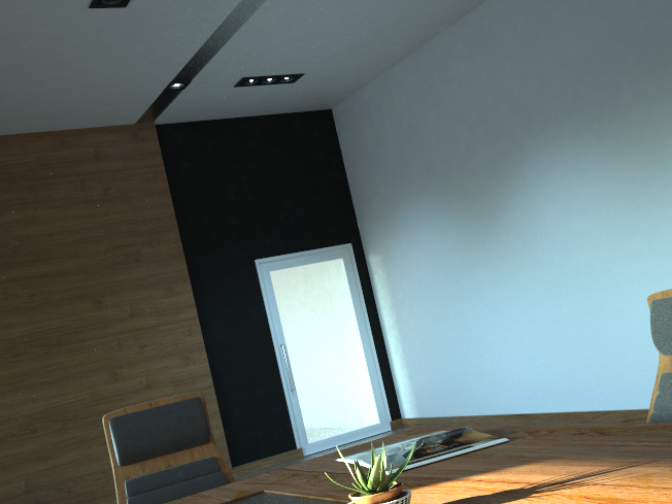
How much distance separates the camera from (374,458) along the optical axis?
6.60ft

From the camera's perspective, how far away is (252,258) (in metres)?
9.79

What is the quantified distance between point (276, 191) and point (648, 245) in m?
4.48

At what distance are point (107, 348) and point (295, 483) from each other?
21.0 ft

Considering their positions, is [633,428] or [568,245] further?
[568,245]

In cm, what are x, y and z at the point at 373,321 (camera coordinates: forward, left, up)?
(1032, -43, -78)

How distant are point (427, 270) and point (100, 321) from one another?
328cm

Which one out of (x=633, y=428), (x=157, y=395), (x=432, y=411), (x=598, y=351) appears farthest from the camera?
(x=432, y=411)

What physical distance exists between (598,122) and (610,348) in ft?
5.89

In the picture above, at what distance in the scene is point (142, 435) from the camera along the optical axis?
11.1ft

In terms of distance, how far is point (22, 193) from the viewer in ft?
28.7

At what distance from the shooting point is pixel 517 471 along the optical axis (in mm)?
2168

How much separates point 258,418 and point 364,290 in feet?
6.35

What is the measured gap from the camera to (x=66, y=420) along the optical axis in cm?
853

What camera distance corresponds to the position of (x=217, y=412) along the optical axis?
30.2 feet

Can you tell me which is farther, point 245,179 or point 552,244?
point 245,179

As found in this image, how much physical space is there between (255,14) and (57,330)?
141 inches

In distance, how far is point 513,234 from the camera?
810 centimetres

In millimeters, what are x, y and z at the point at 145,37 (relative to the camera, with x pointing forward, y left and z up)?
(7088, 1436, 1614)

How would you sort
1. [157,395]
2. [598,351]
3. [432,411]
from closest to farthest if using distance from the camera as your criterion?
[598,351] < [157,395] < [432,411]

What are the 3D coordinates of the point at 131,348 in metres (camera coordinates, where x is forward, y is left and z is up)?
(8.93, 2.00, -0.95)

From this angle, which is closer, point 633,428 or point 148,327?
point 633,428

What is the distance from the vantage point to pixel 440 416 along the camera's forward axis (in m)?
9.54
